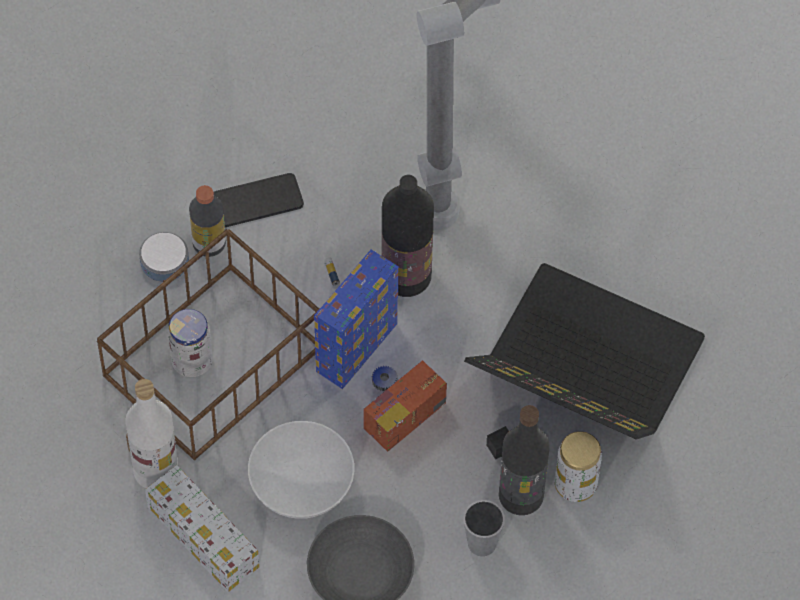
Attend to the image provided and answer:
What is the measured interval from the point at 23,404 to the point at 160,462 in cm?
30.8

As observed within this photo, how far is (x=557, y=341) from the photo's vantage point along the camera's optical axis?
5154mm

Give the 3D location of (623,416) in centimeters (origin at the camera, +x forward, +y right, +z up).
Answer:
(506.1, 37.7, -19.7)

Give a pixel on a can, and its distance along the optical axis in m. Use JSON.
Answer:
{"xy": [163, 255], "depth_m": 5.204}

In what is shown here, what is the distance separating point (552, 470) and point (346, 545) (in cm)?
37.4

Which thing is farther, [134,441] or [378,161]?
[378,161]

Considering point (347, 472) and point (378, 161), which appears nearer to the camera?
point (347, 472)

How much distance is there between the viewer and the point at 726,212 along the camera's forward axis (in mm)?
5297

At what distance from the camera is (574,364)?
5.133 m

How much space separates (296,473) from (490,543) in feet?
1.185

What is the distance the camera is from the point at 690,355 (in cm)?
514.4

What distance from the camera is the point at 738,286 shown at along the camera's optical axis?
205.69 inches

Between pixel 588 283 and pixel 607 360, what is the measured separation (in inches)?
6.08

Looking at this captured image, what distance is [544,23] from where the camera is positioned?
549.0cm

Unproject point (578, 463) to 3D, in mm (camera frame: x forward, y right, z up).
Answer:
(4908, 292, -268)

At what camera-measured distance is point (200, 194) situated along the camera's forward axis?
5.110m

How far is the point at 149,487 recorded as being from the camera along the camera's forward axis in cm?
494.7

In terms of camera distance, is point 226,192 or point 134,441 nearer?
point 134,441
